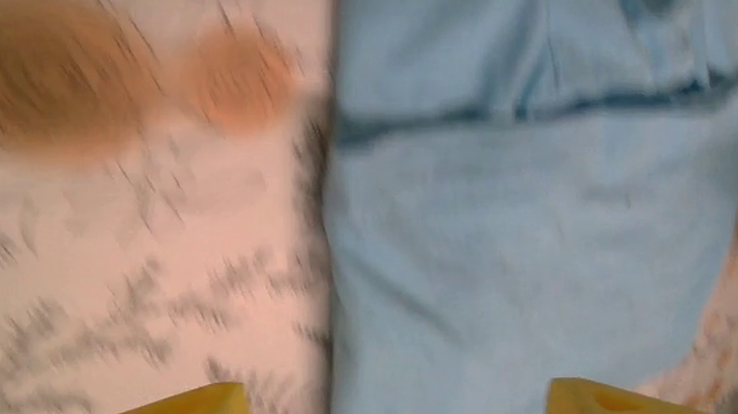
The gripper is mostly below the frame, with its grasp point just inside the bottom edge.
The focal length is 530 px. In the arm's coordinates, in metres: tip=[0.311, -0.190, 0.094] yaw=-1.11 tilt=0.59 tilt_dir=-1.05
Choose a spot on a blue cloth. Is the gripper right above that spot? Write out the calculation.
Blue cloth: pixel (547, 46)
Where the gripper would land: (243, 238)
Gap right in the picture ≈ 0.110 m
Gap up in the picture ≈ 0.047 m
Picture right, in the arm's axes = (cos(yaw), sin(yaw)) = (cos(-1.11), sin(-1.11)) = (0.445, -0.896)
Picture up, in the arm's axes = (-sin(yaw), cos(yaw)) = (0.896, 0.445)
Move = gap right × picture right + gap up × picture up = 0.110 × (0.445, -0.896) + 0.047 × (0.896, 0.445) = (0.091, -0.078) m
Goal = tip + move = (0.311, -0.190) + (0.091, -0.078) = (0.402, -0.268) m
Length of the move = √(0.091² + (-0.078)²) = 0.120 m
Lined up (within 0.02 m)? 0.120 ≥ 0.02, so no
